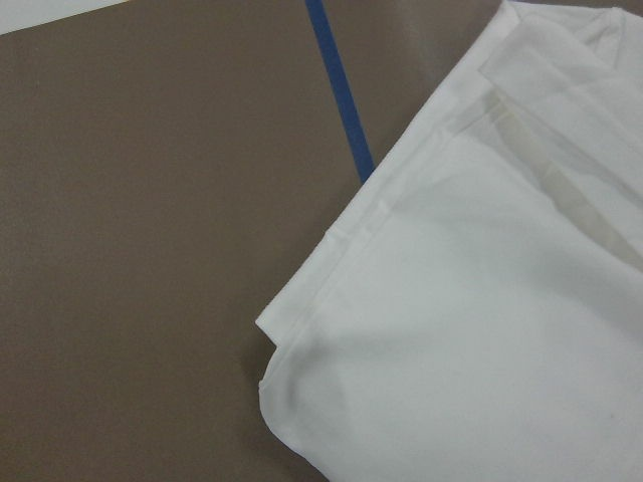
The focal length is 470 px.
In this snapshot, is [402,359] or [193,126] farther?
[193,126]

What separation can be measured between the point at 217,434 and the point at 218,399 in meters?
0.017

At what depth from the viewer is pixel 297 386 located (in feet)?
0.770

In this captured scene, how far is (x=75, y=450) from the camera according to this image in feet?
0.803

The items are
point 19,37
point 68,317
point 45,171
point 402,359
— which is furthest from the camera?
point 19,37

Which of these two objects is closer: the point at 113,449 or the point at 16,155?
the point at 113,449

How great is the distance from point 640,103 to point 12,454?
1.295 feet

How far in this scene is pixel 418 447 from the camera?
0.229m

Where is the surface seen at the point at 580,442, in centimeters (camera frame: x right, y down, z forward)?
(12.7, 9.8, 22.9)

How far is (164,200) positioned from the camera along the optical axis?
27.4 centimetres

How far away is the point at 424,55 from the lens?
0.287 metres

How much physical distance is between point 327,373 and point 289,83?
0.173m

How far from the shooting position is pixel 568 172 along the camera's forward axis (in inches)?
10.29

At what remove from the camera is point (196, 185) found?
0.275m

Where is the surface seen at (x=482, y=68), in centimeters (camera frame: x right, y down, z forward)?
(9.5, -10.3, 27.6)

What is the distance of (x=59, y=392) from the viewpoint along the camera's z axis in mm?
252

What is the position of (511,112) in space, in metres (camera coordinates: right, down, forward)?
(0.110, -0.076, 0.271)

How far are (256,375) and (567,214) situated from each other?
18.9 centimetres

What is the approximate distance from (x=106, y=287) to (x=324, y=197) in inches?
5.24

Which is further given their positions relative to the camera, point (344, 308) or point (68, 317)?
point (68, 317)

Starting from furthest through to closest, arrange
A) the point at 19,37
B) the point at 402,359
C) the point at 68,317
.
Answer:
the point at 19,37 > the point at 68,317 > the point at 402,359

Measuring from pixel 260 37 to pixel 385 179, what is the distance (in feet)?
0.413

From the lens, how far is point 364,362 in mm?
236
